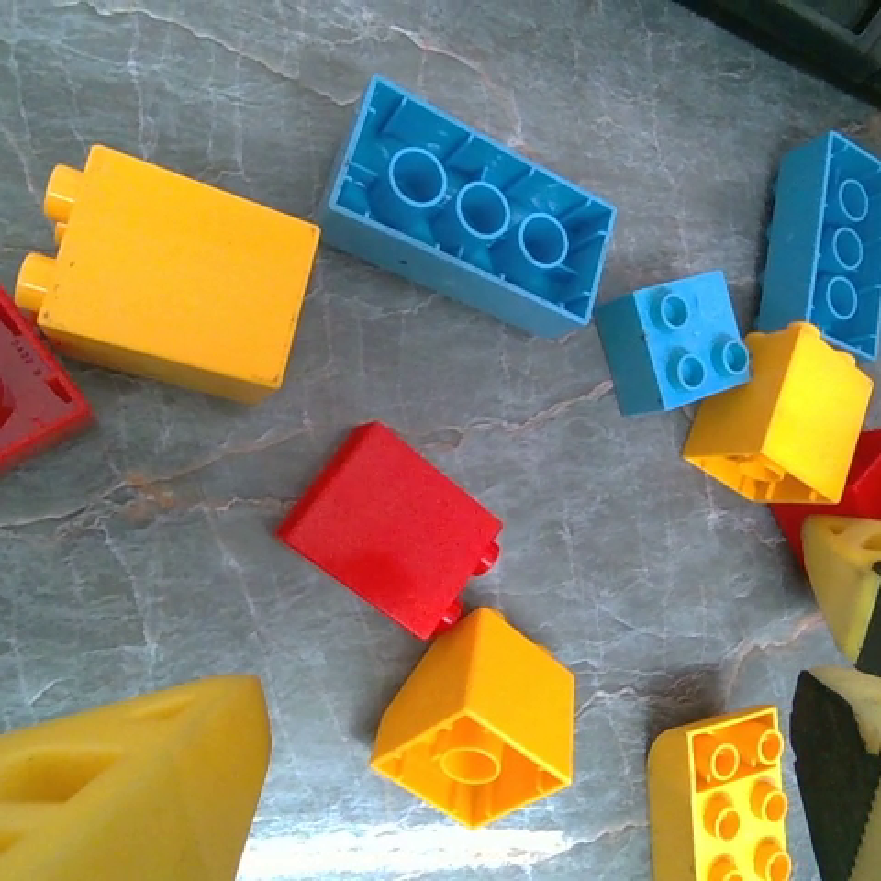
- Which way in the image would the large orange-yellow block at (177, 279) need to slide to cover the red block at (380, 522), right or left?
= right
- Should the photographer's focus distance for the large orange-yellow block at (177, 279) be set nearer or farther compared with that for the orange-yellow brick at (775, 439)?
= nearer
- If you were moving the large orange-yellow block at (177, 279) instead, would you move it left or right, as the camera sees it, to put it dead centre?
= right
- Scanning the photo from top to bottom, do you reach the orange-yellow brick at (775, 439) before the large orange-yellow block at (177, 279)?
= no
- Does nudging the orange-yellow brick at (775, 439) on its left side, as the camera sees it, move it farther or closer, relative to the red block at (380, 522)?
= farther
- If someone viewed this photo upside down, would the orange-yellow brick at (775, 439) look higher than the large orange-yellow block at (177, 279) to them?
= yes
